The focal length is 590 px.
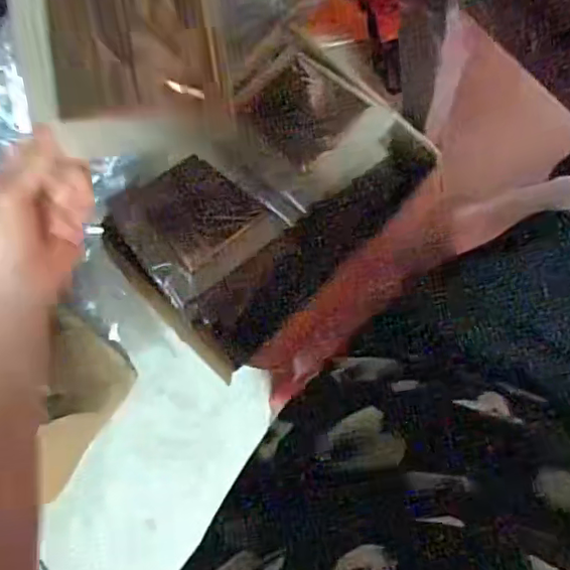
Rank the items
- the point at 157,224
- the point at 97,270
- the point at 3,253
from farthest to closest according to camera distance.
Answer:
1. the point at 97,270
2. the point at 157,224
3. the point at 3,253

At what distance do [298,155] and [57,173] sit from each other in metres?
0.372

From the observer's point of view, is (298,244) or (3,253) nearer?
(3,253)

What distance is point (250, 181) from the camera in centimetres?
72.5

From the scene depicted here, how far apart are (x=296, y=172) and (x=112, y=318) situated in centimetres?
47.7

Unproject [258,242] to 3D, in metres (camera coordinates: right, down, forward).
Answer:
(-0.033, -0.053, 0.722)

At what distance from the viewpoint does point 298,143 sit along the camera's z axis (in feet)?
2.386

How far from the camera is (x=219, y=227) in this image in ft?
2.353

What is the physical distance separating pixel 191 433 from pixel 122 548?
0.747 ft

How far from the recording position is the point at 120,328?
1027 mm

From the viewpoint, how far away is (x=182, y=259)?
707mm

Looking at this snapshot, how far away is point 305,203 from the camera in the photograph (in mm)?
724

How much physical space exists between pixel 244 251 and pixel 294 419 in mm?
355

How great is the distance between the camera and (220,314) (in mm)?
726

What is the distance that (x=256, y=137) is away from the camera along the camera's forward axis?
0.734 m

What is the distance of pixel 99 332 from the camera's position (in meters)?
1.033

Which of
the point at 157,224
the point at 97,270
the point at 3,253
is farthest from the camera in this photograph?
the point at 97,270

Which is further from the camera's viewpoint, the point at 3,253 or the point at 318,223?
the point at 318,223

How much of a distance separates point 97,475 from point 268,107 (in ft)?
2.307

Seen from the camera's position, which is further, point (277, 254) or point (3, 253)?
point (277, 254)

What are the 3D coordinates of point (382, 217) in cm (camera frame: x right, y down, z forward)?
(12.5, -8.8, 75.4)

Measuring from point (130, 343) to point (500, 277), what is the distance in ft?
2.498

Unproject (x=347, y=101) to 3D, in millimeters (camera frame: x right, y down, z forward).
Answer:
(77, -225, 717)
